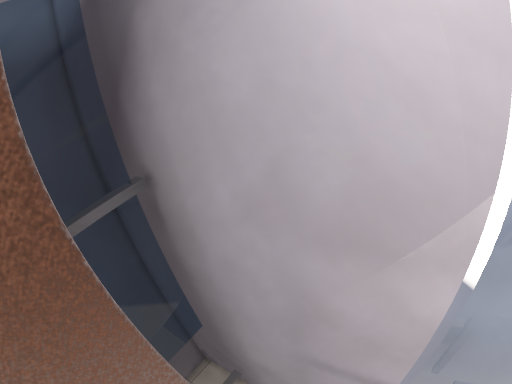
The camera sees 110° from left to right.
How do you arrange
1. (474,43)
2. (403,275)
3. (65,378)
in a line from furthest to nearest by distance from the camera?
1. (403,275)
2. (65,378)
3. (474,43)

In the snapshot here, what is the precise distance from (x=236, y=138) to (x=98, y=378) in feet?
1.517

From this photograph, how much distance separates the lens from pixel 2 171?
0.176 metres

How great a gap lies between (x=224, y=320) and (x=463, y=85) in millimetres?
1077

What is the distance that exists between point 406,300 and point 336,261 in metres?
0.163

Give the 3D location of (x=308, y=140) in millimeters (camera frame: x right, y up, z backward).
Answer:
(78, 77, -388)

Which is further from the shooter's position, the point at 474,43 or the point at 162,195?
the point at 162,195

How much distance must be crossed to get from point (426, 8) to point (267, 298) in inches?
28.33

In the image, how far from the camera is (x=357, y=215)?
0.402 metres

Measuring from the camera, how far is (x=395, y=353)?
51.2 centimetres

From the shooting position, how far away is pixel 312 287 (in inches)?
22.00

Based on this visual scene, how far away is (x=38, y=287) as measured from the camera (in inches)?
8.45

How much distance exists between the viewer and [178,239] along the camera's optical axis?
832 mm

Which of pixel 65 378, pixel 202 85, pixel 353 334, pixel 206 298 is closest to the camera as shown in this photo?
pixel 65 378

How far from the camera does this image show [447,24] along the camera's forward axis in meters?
0.198

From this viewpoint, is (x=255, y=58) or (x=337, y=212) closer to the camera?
(x=255, y=58)

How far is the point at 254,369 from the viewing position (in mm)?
1206

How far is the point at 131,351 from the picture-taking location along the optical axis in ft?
1.072

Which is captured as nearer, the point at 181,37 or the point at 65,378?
the point at 65,378

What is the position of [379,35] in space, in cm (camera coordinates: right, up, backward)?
(14.6, 18.5, -25.3)

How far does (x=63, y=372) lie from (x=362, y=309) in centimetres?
55.6

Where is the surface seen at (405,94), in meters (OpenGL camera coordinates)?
(0.181, 0.118, -0.272)

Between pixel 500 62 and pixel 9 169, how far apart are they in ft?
1.729
